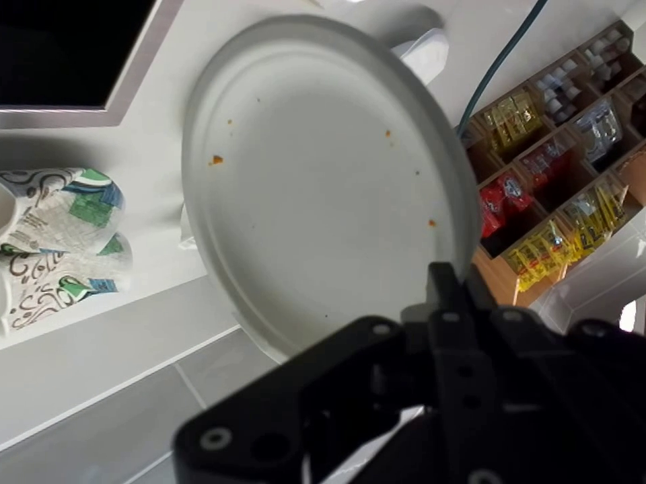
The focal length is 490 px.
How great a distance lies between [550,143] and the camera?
1.050 metres

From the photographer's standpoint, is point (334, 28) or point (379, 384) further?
point (334, 28)

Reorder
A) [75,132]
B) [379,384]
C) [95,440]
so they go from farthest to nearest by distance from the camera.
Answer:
[95,440], [75,132], [379,384]

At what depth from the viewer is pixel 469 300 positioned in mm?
138

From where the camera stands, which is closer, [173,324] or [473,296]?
[473,296]

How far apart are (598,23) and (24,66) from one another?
3.785ft

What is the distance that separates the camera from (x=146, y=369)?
680 mm

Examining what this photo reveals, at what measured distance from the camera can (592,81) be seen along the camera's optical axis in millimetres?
1126

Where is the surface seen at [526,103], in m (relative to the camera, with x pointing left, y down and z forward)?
(-0.456, -0.312, 1.076)

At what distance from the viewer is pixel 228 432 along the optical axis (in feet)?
0.287

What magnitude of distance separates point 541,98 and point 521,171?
205 mm

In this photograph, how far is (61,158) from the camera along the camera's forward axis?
38.4cm

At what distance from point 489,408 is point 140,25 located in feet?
1.046

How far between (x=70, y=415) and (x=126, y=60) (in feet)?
1.482

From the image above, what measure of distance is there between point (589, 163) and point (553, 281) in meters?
0.277

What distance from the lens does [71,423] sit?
60.0 centimetres

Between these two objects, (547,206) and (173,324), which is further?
(547,206)

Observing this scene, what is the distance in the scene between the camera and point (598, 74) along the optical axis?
1130 millimetres

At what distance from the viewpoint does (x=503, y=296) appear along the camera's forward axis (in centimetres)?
101.7

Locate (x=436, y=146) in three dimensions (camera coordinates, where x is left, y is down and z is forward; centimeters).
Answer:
(-3.5, -3.0, 15.0)

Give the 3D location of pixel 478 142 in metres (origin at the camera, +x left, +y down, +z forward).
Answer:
(-0.333, -0.215, 1.038)

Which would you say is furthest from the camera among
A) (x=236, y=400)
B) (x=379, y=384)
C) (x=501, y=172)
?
(x=501, y=172)

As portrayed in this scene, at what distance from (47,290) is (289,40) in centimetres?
39.8
